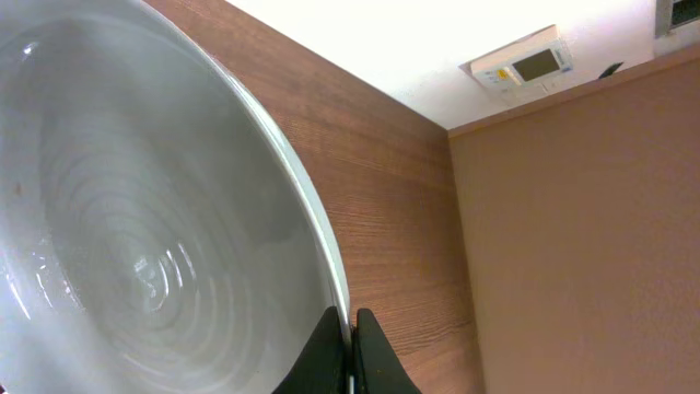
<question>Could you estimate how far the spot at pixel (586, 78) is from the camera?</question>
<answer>It's about 62.4 centimeters away.</answer>
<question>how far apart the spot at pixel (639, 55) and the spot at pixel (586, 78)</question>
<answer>Roughly 7.5 centimeters in a straight line.</answer>
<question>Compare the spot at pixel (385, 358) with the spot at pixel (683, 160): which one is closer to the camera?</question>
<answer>The spot at pixel (385, 358), it seems.</answer>
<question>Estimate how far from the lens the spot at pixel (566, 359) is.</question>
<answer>Looks like 62.2 centimeters.</answer>
